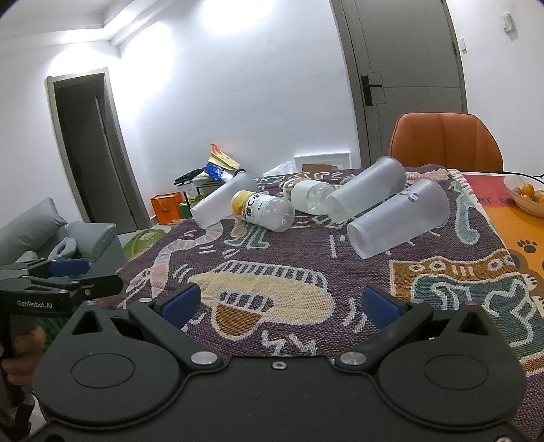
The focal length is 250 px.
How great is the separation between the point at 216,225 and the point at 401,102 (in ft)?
5.335

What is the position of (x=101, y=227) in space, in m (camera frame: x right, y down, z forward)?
(-1.185, 0.017, 1.392)

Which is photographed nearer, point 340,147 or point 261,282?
point 261,282

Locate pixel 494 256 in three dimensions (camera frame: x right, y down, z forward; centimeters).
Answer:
(28.1, 4.1, 24.1)

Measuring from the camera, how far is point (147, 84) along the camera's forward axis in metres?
2.094

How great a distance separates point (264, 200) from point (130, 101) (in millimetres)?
2802

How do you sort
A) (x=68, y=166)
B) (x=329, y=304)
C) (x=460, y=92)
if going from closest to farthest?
(x=329, y=304)
(x=460, y=92)
(x=68, y=166)

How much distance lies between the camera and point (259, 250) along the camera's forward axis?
41.4cm

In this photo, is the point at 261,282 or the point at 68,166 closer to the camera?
the point at 261,282

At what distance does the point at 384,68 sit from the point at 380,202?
59.90 inches

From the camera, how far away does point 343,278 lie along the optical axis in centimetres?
30.8

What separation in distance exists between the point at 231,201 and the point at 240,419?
18.91 inches

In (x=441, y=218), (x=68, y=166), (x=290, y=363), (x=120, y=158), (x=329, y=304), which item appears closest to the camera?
(x=290, y=363)

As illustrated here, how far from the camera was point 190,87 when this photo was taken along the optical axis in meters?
1.977

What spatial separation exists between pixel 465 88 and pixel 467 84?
2.09 inches

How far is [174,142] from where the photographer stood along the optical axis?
91.08 inches

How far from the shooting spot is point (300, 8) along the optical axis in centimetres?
137.5

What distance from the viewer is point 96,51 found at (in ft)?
5.749

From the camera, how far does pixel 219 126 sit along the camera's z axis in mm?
2080

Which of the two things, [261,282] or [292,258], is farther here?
[292,258]

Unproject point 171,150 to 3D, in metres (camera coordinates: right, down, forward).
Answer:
(-1.113, -0.766, 2.374)

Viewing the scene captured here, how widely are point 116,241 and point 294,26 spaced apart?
1997mm

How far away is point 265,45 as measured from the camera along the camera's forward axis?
1.613m
